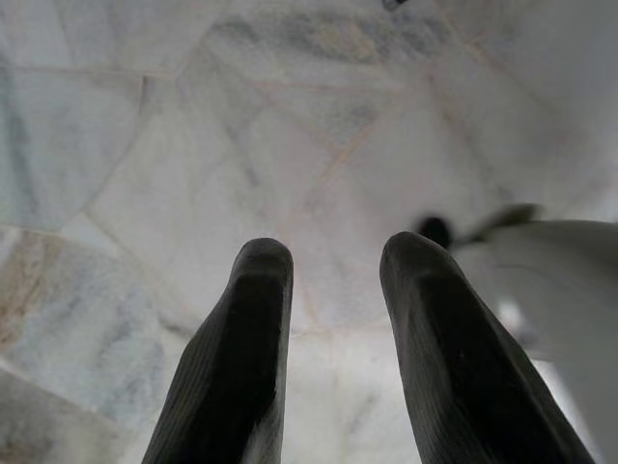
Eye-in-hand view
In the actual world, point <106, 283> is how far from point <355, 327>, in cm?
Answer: Just about 47.5 centimeters.
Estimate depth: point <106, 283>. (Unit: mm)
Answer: Around 742 millimeters.
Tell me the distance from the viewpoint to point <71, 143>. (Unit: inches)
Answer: Point <71, 143> sits about 29.8 inches away.
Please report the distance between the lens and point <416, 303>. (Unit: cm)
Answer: I'd say 7.4 centimeters.
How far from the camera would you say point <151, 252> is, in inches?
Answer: 29.0 inches.
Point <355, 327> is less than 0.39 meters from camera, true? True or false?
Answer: false
